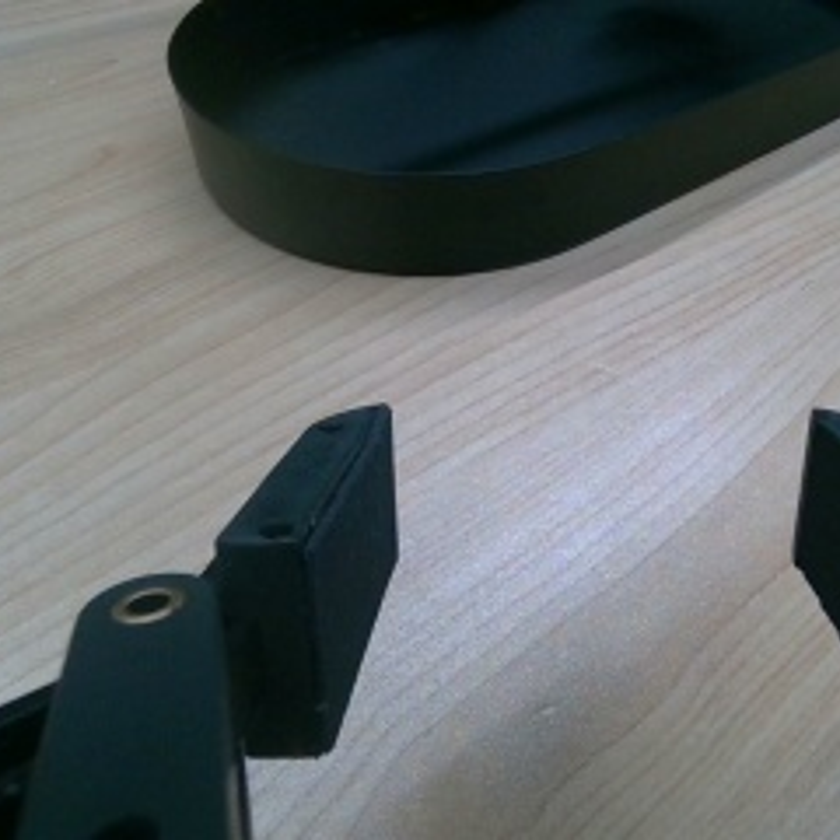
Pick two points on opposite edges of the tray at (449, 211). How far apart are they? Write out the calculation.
Actual size ≈ 19.3 cm
Edges: (190, 138), (799, 138)
Apparent size = 799 − 190 = 609 px
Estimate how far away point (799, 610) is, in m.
0.144
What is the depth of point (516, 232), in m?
0.202
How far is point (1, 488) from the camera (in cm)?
15.6
